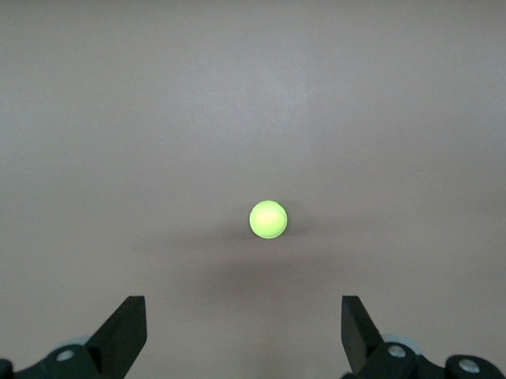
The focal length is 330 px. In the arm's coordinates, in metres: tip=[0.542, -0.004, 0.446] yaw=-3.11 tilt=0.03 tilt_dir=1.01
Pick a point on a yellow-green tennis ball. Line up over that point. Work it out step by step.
Yellow-green tennis ball: pixel (268, 215)
Spot straight below the gripper: (263, 186)
Gap right in the picture ≈ 0.007 m
Gap up in the picture ≈ -0.044 m
Picture right, in the arm's axes = (cos(yaw), sin(yaw)) = (cos(-3.11), sin(-3.11)) = (-1.000, -0.032)
Picture up, in the arm's axes = (-sin(yaw), cos(yaw)) = (0.032, -1.000)
Move = gap right × picture right + gap up × picture up = 0.007 × (-1.000, -0.032) + (-0.044) × (0.032, -1.000) = (-0.008, 0.044) m
Goal = tip + move = (0.542, -0.004) + (-0.008, 0.044) = (0.534, 0.040) m
Distance to move = √((-0.008)² + 0.044²) = 0.045 m
Lined up already (within 0.02 m)? 0.045 ≥ 0.02, so no
